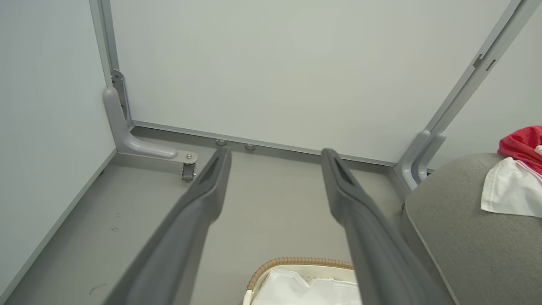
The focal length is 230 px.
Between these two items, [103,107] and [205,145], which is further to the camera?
[205,145]

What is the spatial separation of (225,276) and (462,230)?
21.00 inches

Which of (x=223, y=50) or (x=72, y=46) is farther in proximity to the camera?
(x=223, y=50)

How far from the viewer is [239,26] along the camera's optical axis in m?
0.583

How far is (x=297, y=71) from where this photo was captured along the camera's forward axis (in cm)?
65.5

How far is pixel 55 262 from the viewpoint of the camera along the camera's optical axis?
1.478 feet

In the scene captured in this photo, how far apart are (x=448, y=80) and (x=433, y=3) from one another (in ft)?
0.782

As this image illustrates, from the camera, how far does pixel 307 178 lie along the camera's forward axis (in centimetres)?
83.8

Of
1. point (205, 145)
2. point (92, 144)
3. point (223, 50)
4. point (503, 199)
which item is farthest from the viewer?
point (205, 145)

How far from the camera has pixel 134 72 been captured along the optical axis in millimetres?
649

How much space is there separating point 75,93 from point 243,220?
49.2cm

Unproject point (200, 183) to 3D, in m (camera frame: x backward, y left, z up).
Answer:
(-0.092, 0.029, -0.013)

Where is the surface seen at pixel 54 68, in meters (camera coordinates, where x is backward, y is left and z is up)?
(-0.373, 0.380, 0.148)

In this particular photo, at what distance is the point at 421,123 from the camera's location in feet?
2.508

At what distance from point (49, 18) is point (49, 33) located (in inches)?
0.93

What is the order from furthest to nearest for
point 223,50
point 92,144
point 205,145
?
point 205,145, point 223,50, point 92,144

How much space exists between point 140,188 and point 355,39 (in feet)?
2.436

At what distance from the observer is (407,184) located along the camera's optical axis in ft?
2.645

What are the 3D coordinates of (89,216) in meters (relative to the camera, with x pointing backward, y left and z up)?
(-0.551, 0.469, -0.164)

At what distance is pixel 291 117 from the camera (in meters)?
0.747

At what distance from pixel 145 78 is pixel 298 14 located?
0.468 metres

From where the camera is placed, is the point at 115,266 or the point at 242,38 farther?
the point at 242,38

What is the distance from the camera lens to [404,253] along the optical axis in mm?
64
